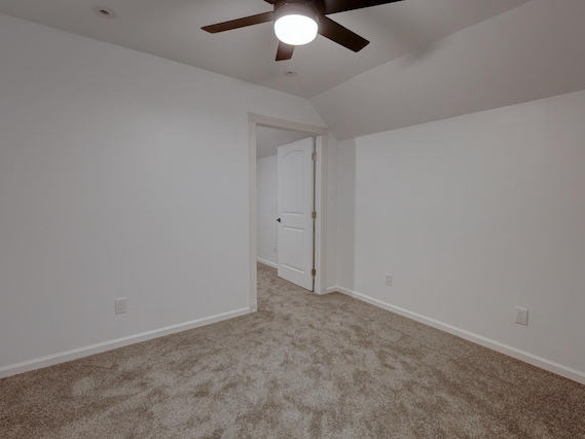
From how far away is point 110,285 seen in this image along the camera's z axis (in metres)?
2.32

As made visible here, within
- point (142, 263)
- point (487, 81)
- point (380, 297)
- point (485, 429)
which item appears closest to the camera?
point (485, 429)

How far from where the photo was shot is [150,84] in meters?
2.44

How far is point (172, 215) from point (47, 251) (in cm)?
88

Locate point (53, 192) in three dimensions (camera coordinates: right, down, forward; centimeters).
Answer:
(-174, -20, 210)

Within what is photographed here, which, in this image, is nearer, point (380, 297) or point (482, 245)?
point (482, 245)

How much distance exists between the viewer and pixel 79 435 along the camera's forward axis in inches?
58.2

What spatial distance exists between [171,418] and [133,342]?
107 cm

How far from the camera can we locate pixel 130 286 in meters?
2.41

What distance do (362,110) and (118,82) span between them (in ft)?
7.46

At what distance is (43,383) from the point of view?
190 cm

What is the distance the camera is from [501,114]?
2.17 meters

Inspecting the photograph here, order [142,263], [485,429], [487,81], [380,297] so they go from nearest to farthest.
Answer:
[485,429]
[487,81]
[142,263]
[380,297]

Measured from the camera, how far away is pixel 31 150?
2031 mm

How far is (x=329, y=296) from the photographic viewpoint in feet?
11.6

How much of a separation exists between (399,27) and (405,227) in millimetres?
1820

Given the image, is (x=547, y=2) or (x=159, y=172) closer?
(x=547, y=2)

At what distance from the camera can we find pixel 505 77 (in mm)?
1973

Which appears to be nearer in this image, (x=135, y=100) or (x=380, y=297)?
(x=135, y=100)

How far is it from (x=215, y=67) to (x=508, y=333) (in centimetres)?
340

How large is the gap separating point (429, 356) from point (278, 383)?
1221 mm

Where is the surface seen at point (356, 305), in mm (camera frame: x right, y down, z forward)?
(761, 1017, 3232)

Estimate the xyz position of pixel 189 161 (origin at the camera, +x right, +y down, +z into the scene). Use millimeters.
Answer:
(-953, -539, 2636)
